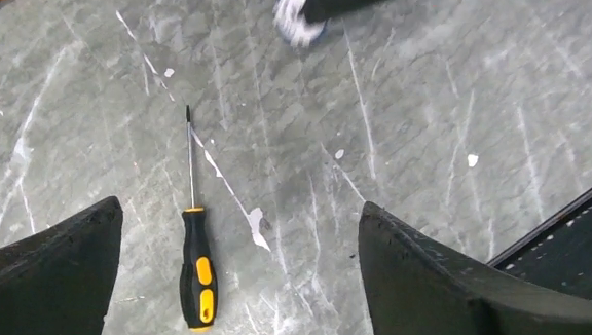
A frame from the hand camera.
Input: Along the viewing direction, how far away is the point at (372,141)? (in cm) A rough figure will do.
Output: 35 cm
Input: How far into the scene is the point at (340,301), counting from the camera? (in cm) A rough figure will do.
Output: 34 cm
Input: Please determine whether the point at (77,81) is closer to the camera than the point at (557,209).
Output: yes
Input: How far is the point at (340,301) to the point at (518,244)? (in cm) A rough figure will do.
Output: 15 cm
